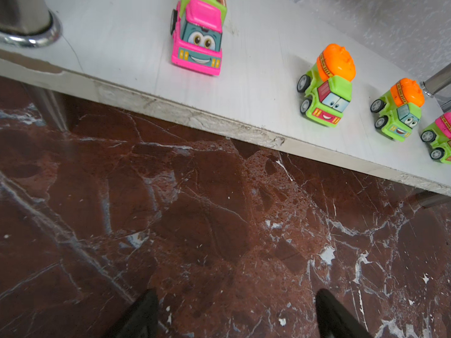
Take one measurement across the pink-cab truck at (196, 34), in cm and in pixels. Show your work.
Physical size ≈ 3.0 cm
Opposite edges: (171, 32), (221, 37)
Size in the image = √((221 − 171)² + (37 − 32)²) = 50 px
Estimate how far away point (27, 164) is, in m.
0.13
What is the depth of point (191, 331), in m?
0.13
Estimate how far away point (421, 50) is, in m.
0.47
